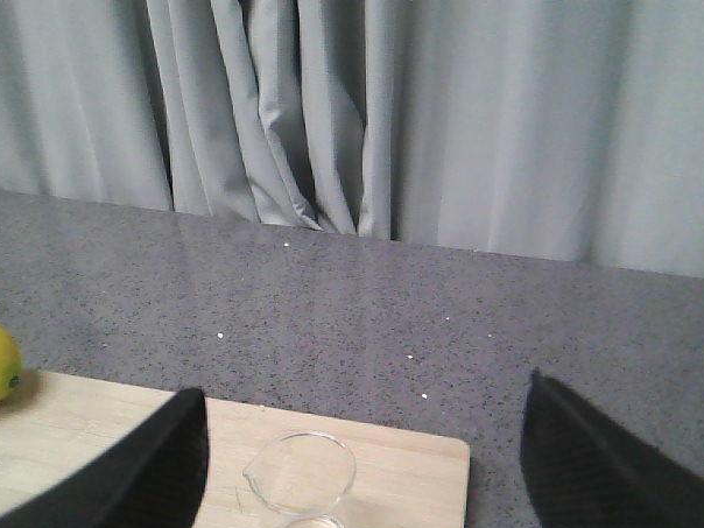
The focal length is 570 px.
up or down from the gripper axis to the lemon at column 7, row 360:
down
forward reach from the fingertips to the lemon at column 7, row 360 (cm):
23.3
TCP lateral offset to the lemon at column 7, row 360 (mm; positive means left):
232
